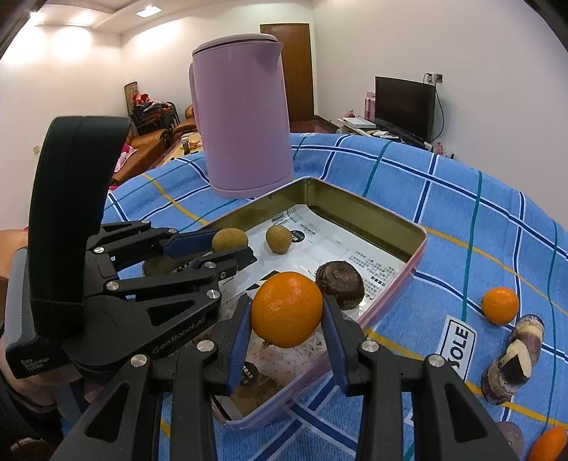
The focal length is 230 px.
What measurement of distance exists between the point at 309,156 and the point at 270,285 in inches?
12.15

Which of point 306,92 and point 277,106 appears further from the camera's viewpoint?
point 306,92

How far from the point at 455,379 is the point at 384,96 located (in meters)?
2.191

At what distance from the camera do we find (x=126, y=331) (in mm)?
70

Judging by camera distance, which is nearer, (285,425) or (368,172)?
(285,425)

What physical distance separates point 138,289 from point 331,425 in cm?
13.8

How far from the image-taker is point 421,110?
1.267 metres

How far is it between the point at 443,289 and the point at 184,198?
35.9cm

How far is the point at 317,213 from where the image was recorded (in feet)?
0.880

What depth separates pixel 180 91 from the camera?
3239 millimetres

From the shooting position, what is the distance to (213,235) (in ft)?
0.591

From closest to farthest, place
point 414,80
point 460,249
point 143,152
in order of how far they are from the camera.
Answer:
point 460,249 → point 414,80 → point 143,152

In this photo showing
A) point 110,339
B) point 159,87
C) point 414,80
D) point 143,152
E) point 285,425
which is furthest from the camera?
point 159,87

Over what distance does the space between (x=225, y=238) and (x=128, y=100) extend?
15.183ft

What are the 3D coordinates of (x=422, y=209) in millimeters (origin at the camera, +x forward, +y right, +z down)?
(249, 174, -29)

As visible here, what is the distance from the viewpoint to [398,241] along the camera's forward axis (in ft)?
0.640

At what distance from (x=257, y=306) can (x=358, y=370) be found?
0.191 ft

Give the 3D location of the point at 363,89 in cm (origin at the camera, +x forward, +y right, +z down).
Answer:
(216.3, 91.3, -165.3)

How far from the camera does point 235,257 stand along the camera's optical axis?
16.1 cm

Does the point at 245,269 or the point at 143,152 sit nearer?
the point at 245,269

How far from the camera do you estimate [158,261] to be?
0.171 meters

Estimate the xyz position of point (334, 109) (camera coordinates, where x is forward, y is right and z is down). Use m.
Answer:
(3.080, 0.762, -1.870)

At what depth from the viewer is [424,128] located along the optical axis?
1.304 meters
